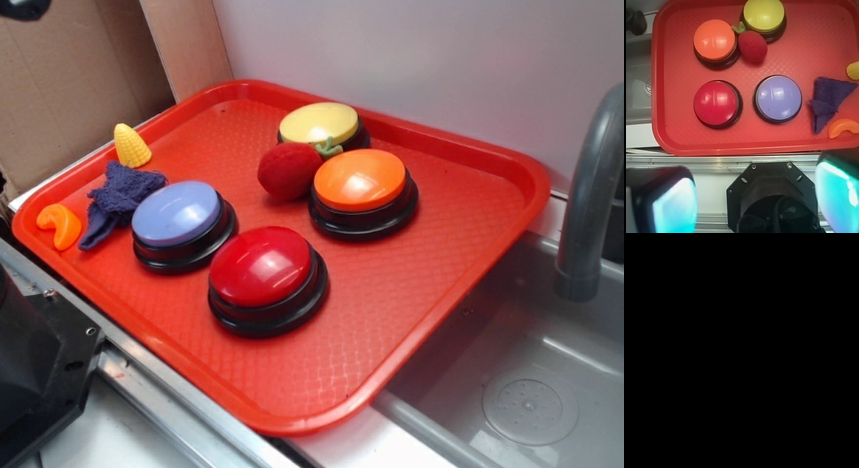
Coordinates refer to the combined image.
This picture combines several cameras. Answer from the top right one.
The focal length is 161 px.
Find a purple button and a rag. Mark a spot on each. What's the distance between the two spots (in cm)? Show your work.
Purple button: pixel (778, 97), depth ≈ 26.6 cm
Rag: pixel (828, 99), depth ≈ 28.0 cm
Gap across the image ≈ 9.0 cm
Depth gap = 28.0 − 26.6 = 1.4 cm
Total distance = √(gap across the image² + depth gap²) = √(9.0² + 1.4²) = 9.1 cm
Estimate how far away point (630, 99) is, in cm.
29.3
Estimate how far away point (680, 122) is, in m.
0.288
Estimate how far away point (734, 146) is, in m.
0.281
